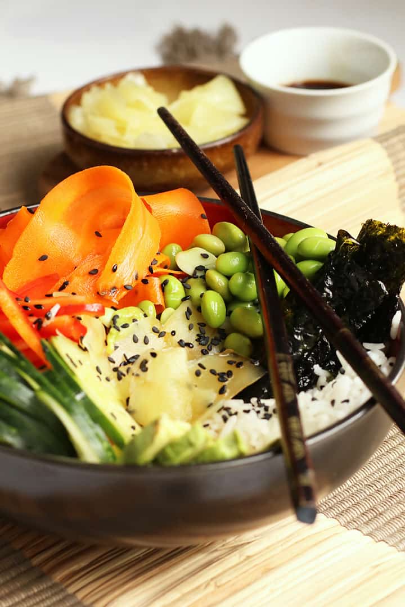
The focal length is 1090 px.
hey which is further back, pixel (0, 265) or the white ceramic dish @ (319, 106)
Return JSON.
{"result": "white ceramic dish @ (319, 106)"}

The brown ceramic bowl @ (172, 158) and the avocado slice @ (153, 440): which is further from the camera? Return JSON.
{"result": "brown ceramic bowl"}

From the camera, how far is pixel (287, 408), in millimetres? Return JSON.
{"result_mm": 400}

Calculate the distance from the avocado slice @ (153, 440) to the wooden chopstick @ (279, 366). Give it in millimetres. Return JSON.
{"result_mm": 57}

